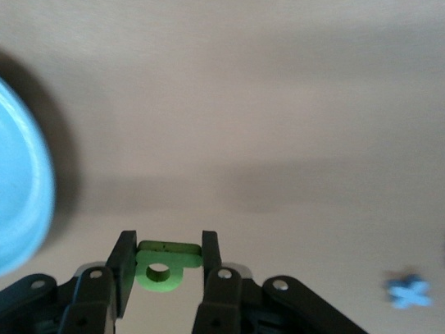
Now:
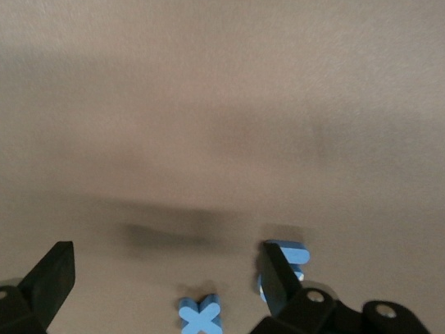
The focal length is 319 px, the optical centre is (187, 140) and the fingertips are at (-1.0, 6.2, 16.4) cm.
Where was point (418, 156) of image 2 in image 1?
out of view
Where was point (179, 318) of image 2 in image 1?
[388, 295]
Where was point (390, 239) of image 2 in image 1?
out of view
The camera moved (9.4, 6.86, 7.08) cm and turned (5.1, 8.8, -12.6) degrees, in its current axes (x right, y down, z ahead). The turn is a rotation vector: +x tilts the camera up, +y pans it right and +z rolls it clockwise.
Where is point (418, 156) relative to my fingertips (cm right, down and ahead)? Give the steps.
Same point in image 1: out of view, so can't triangulate
Depth by eye ~ 16.9 cm
Right of the camera ~ 12.4 cm
Down from the camera ~ 0.8 cm
From the fingertips = (right, down, depth) - fingertips = (12.4, 0.8, 16.9) - (-1.0, 6.2, 16.4) = (13.4, -5.4, 0.5) cm
If I closed now, would that point be between the fingertips? no
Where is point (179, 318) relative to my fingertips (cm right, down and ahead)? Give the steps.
Same point in image 1: (388, 295)
Lens distortion: small
Without the rotation = (388, 295) rotated by (-5.1, -8.8, 12.6) degrees = (294, 353)
Parallax in x = 294 - 179 = 115 px
Pixels from centre = 294 - 187 = 107 px
Depth = (focal length * move right - pixels from centre * move ahead) / parallax = (319 * 9.4 - 107 * 7.08) / 115 = (2998.6 - 757.56) / 115 = 2241.04 / 115 = 19.5 cm
Right of the camera = (x - centre x) * depth / focal length = (179 - 187) * 19.5 / 319 = -0.5 cm
Down from the camera = (y - centre y) * depth / focal length = (318 - 140) * 19.5 / 319 = 10.9 cm
From the fingertips = (right, down, depth) - fingertips = (-0.5, 10.9, 19.5) - (-1.0, 6.2, 16.4) = (0.5, 4.7, 3.1) cm
If I closed now, would that point be between the fingertips? no
